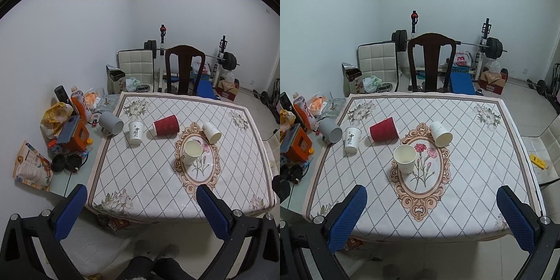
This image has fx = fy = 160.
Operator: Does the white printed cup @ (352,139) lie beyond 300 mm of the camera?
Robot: Yes
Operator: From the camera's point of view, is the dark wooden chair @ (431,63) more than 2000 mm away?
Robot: No
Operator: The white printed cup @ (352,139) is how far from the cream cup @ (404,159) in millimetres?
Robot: Around 242 mm
